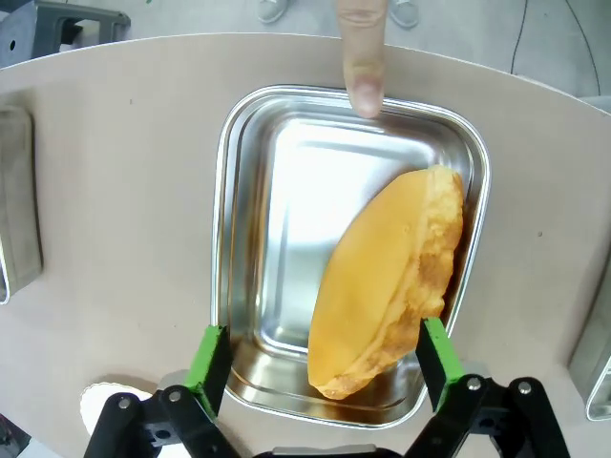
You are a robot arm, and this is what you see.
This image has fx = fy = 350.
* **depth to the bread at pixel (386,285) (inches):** 6
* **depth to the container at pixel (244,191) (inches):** 7
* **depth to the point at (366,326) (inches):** 6
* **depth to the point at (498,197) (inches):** 8
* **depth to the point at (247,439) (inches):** 11
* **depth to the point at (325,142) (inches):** 8
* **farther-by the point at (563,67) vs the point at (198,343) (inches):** 23
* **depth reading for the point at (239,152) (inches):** 6
